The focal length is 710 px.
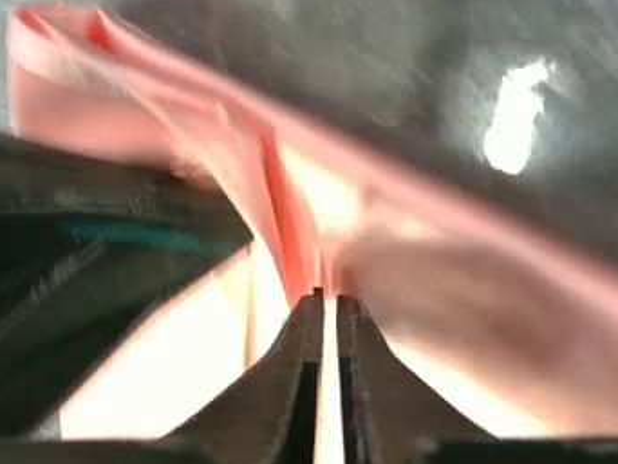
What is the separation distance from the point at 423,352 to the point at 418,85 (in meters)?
0.05

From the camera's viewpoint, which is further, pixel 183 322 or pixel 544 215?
pixel 183 322

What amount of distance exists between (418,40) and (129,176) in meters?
0.06

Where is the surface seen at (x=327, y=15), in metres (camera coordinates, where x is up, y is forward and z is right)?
(0.041, 0.132, 0.004)

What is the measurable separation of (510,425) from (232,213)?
69 millimetres

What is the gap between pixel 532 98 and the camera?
0.11 meters

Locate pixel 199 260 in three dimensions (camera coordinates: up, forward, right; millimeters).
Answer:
(-6, 150, -23)

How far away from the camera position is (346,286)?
14.6cm

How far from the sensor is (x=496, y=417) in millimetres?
133

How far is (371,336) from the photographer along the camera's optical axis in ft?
0.39

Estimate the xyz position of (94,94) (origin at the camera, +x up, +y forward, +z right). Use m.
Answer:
(0.030, 0.156, -0.047)

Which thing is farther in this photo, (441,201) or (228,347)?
(228,347)

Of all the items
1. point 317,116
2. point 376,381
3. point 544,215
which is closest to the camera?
point 376,381

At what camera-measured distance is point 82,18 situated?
0.547 ft

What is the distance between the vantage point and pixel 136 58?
161mm

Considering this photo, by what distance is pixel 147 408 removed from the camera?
21.5 centimetres

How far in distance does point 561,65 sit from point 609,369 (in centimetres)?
5.0

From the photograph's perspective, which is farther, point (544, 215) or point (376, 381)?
point (544, 215)

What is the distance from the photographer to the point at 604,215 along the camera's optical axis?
11.3 cm

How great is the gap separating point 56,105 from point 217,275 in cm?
5.3

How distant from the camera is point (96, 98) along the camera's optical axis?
15.6cm

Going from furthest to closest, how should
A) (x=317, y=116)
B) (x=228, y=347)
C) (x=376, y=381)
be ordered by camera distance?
1. (x=228, y=347)
2. (x=317, y=116)
3. (x=376, y=381)

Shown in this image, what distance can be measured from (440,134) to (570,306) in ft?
0.12
